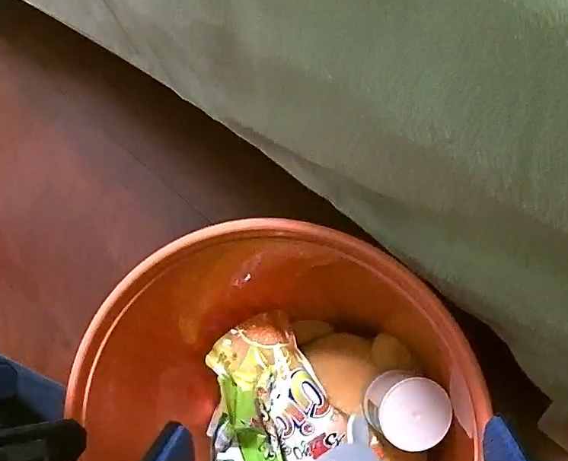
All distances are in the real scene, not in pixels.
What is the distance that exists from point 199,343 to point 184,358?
1.7cm

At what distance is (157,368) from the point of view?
317mm

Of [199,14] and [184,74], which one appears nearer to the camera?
[199,14]

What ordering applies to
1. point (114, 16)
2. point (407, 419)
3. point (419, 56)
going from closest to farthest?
1. point (419, 56)
2. point (407, 419)
3. point (114, 16)

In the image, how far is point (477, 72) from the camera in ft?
0.304

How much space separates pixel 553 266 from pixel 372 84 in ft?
0.247

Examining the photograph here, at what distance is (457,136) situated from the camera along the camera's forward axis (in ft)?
0.378

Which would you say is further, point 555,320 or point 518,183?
point 555,320

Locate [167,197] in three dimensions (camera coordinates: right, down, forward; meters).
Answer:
(-0.158, -0.048, 0.622)

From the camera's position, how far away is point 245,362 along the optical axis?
326 millimetres

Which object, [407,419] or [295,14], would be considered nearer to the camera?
[295,14]

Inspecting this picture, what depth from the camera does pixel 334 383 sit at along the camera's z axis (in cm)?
33.3

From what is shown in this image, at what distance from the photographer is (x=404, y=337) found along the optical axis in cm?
30.9

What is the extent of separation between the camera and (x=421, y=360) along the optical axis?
0.297 m

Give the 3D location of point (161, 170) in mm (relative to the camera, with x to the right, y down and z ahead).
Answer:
(-173, -88, 645)

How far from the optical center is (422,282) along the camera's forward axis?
21.3 centimetres

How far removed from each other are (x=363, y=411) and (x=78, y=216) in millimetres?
542

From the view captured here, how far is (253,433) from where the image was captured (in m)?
0.288

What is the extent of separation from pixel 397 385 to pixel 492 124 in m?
0.200

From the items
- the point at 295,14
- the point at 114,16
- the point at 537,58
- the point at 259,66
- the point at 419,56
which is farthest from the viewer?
the point at 114,16

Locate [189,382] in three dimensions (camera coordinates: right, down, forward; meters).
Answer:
(-0.077, 0.117, 0.351)

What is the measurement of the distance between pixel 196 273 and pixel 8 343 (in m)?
0.539
